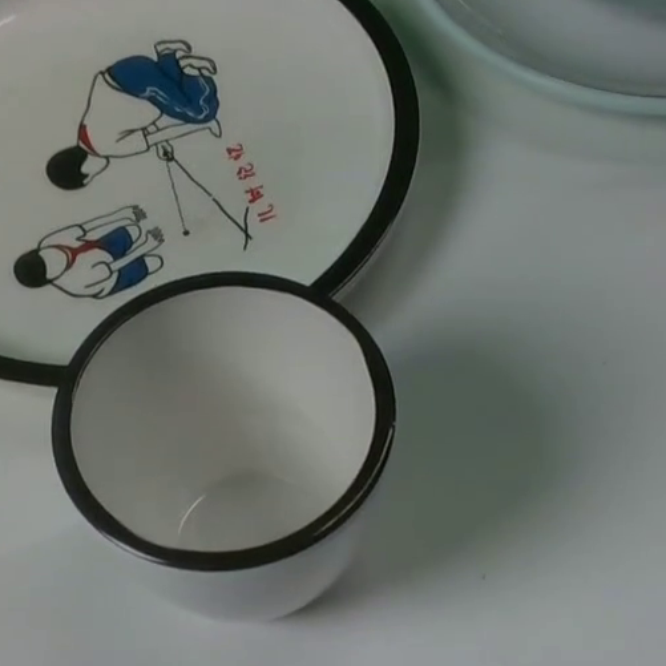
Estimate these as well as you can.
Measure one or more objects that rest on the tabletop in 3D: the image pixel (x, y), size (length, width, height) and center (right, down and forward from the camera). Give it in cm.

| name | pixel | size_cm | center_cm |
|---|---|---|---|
| white cup | [230, 435] | [7.4, 7.4, 7.7] | [-2.3, 4.0, 29.6] |

